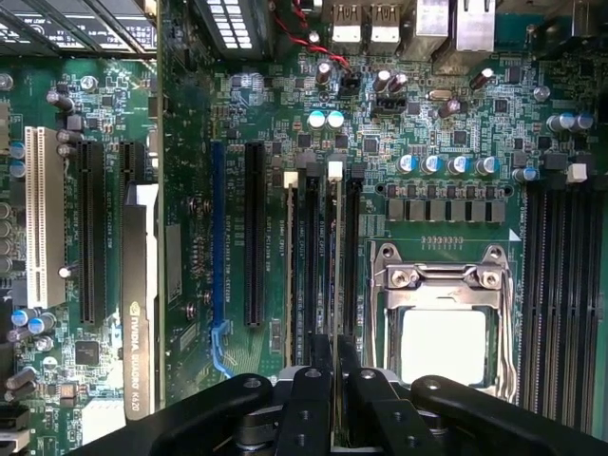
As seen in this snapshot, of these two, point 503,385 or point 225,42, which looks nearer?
point 225,42

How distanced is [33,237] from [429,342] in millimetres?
198

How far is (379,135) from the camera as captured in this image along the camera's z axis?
18.9 centimetres

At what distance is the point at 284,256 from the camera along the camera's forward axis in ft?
0.626

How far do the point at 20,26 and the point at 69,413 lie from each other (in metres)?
0.186

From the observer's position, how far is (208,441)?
87 millimetres

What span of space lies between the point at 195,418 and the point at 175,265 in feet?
0.196

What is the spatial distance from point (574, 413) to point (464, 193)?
13.1cm

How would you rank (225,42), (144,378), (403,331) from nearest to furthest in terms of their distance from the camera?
(144,378)
(225,42)
(403,331)

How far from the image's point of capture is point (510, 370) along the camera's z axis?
0.192 metres

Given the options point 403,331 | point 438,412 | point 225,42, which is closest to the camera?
point 438,412

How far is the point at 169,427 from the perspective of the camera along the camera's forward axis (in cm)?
7.9

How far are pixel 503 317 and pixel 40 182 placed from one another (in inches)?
9.32

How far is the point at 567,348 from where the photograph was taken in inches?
7.62

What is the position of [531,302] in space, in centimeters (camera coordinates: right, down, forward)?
(11.9, 3.7, 19.3)

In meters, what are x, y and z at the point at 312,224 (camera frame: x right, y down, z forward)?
(0.004, -0.004, 0.186)

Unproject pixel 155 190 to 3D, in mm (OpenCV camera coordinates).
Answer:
(-49, -14, 123)

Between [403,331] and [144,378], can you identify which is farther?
[403,331]

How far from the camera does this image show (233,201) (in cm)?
18.9

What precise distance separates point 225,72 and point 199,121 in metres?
0.047

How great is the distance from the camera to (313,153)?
0.188 m

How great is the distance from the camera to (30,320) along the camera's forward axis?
181 millimetres
